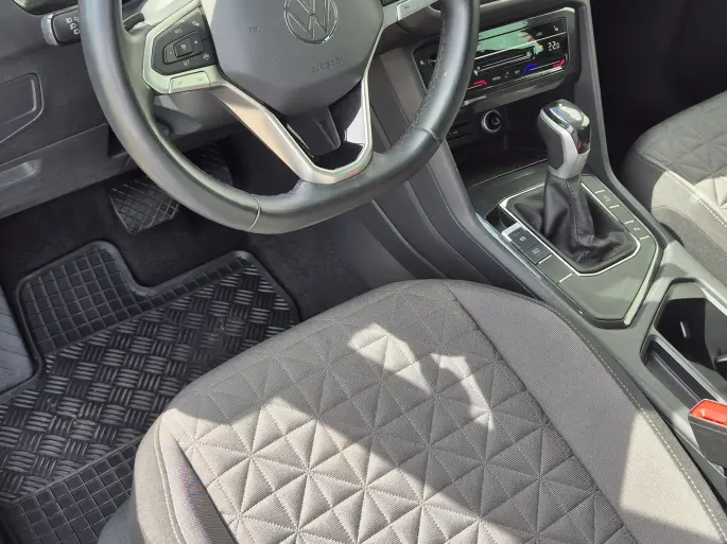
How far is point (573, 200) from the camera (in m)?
1.13
